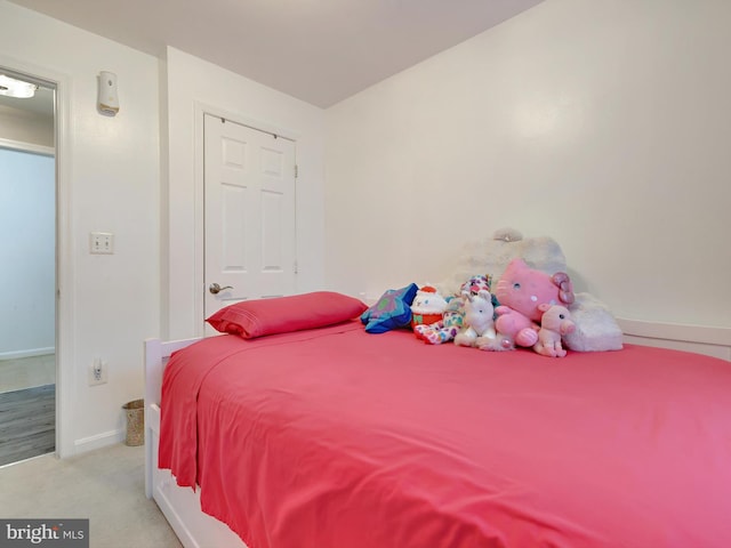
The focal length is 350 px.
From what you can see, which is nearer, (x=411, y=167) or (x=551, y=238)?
(x=551, y=238)

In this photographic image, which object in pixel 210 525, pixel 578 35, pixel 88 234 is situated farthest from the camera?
pixel 88 234

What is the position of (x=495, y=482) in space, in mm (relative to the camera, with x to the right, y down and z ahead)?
(186, 299, 498)

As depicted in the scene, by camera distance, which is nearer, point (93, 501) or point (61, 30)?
point (93, 501)

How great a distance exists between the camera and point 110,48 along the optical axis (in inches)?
78.6

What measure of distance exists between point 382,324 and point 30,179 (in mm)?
4382

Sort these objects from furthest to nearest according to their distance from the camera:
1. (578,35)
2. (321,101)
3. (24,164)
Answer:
(24,164), (321,101), (578,35)

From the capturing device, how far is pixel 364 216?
8.39ft

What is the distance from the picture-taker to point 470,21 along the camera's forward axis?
6.00ft

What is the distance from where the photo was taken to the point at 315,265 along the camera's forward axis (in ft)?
9.32

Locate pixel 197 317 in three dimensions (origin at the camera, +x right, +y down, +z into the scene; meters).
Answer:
(-1.05, 0.27, 2.16)

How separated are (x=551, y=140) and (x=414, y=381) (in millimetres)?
1435

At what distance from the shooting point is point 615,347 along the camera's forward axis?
1.30 metres

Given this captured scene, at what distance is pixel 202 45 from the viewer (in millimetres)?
2033

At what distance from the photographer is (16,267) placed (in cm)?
369

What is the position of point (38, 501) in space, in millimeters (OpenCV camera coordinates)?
(-1396, 972, 1481)

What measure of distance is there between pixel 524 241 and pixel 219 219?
1.83 meters

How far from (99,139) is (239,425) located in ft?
6.44

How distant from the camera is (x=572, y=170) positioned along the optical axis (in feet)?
5.28

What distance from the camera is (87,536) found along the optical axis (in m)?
1.28

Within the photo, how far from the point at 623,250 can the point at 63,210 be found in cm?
273

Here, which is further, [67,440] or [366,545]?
[67,440]

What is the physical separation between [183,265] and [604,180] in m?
2.25
